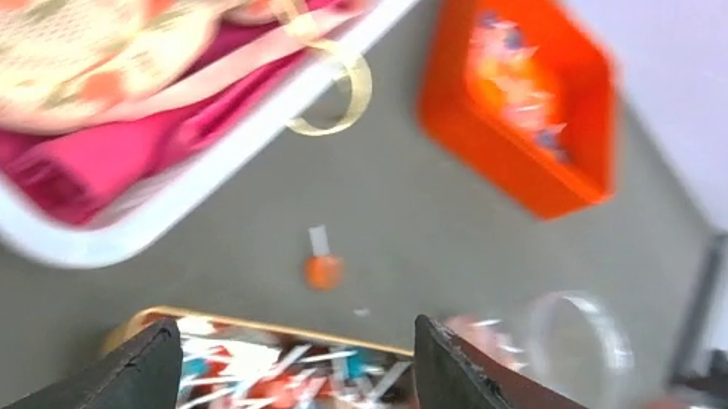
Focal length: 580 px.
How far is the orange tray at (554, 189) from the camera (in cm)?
53.4
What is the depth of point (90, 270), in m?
0.314
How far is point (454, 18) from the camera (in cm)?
51.1
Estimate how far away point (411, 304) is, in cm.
43.0
